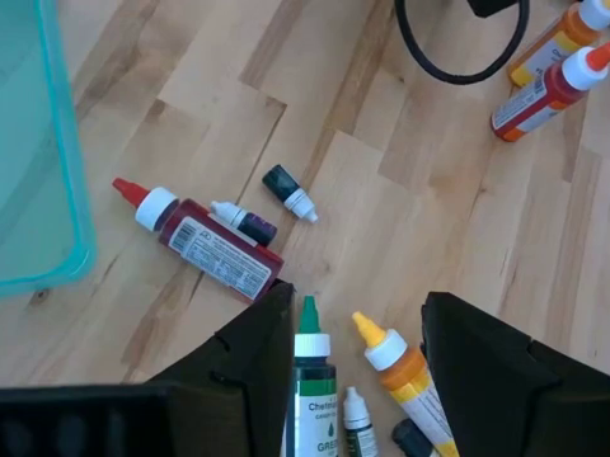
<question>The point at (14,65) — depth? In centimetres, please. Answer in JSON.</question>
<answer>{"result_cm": 29.4}</answer>
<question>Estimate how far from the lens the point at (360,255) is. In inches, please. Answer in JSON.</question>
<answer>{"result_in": 12.3}</answer>
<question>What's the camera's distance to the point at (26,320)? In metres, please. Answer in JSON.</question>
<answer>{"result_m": 0.258}</answer>
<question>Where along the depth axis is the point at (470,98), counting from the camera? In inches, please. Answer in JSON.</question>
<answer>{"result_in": 14.6}</answer>
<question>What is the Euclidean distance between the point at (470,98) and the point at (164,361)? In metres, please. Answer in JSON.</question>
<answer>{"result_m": 0.334}</answer>
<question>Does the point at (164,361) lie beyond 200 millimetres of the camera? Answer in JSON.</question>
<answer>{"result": true}</answer>
